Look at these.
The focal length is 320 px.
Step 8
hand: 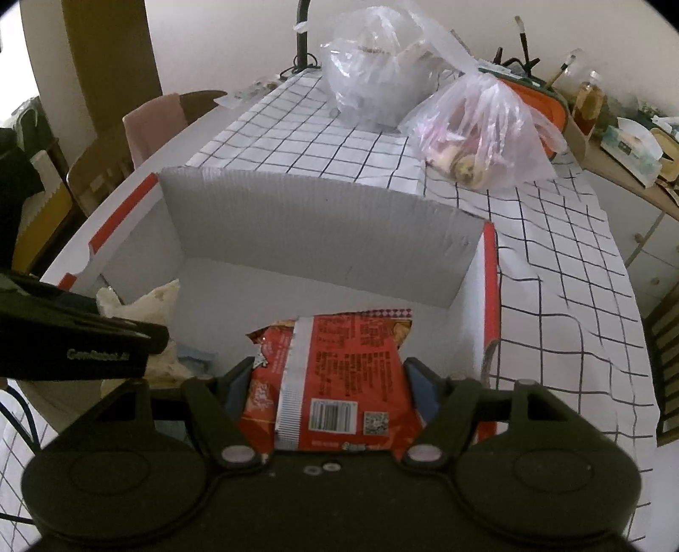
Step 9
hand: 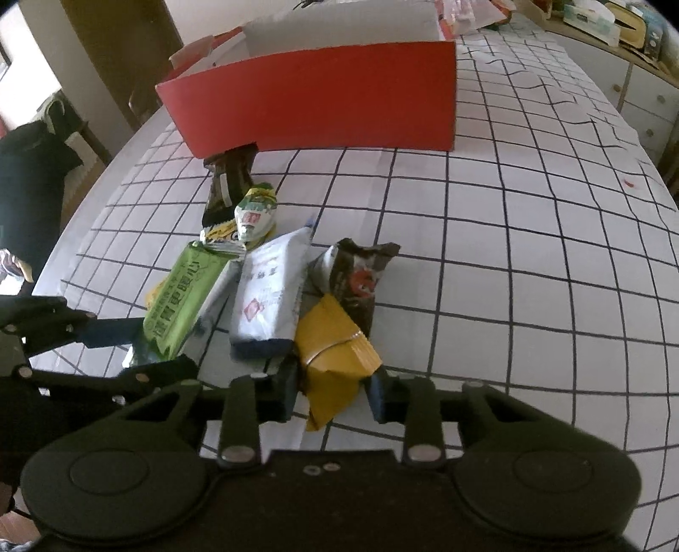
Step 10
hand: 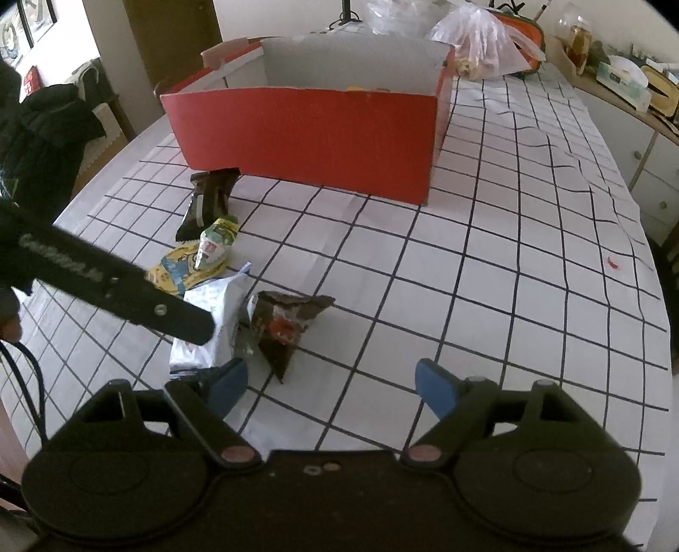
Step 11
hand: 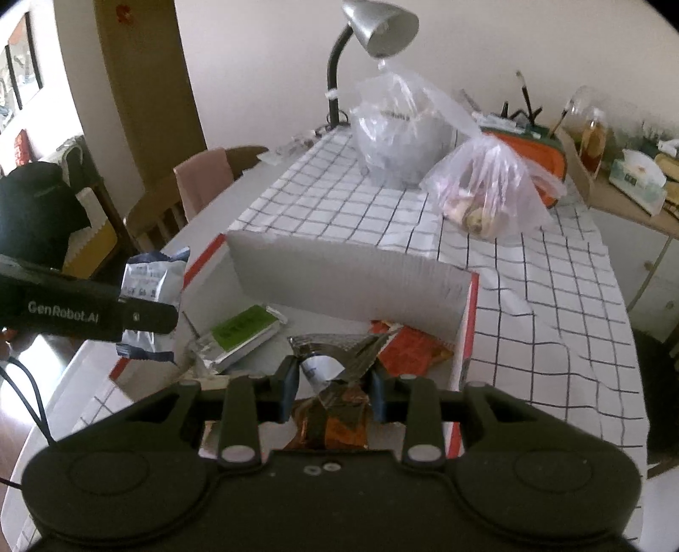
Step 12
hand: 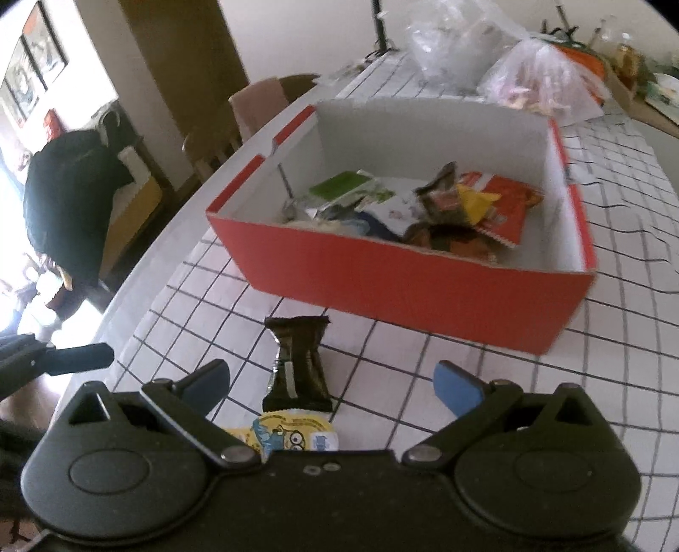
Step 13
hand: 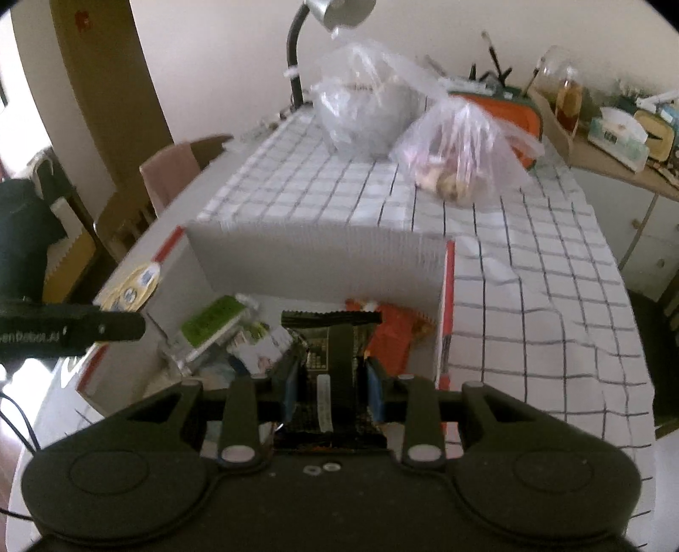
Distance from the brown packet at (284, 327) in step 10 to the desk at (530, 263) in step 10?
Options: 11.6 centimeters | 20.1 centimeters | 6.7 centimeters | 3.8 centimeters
20.1 centimeters
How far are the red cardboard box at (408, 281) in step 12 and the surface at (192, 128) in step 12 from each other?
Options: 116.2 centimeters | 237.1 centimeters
237.1 centimeters
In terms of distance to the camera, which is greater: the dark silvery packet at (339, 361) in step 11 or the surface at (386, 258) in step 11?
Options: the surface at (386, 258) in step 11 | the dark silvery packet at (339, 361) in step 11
the surface at (386, 258) in step 11
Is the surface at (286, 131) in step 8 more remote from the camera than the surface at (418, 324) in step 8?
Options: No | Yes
Yes
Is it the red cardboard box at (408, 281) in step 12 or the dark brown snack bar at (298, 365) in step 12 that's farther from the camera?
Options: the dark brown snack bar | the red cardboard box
the dark brown snack bar
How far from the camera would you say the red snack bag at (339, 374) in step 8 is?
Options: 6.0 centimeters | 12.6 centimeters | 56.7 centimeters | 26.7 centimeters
12.6 centimeters
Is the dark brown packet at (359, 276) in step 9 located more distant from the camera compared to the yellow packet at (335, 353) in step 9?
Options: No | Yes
Yes
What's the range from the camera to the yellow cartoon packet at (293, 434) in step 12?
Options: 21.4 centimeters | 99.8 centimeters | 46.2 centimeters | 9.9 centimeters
21.4 centimeters
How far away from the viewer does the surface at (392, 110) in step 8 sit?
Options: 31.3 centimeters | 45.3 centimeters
45.3 centimeters
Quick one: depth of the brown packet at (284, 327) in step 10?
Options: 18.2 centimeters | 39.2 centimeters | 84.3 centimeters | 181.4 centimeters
18.2 centimeters
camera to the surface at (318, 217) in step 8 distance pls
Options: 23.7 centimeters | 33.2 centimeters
23.7 centimeters
